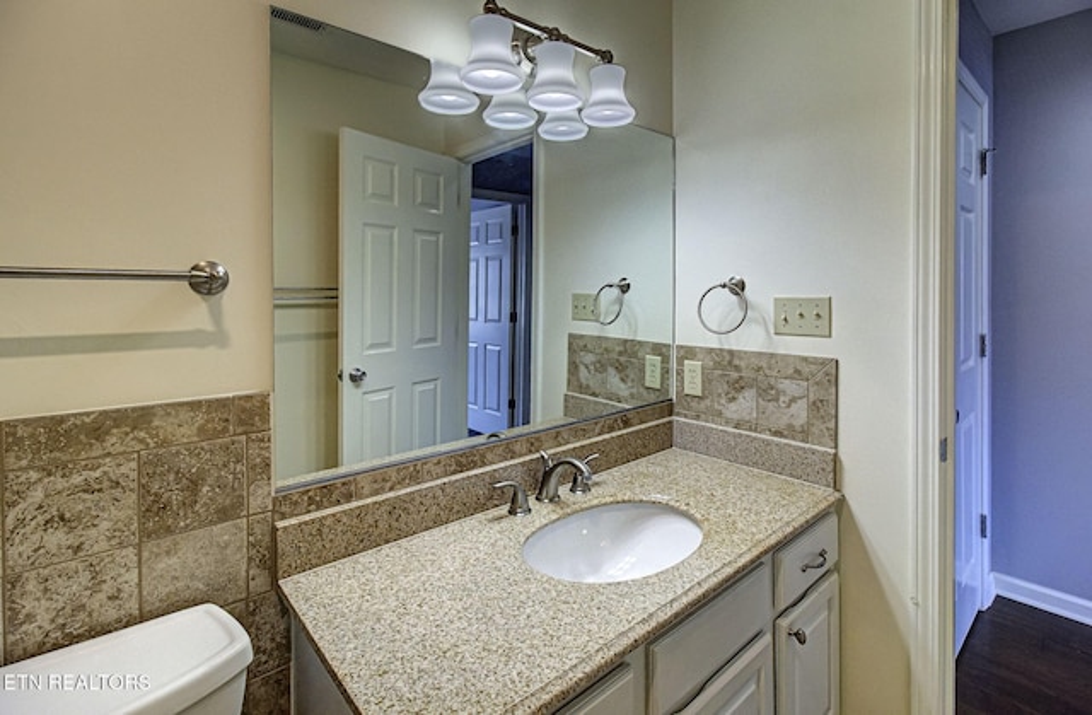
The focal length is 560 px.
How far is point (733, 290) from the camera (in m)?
1.655
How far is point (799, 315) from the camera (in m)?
1.529
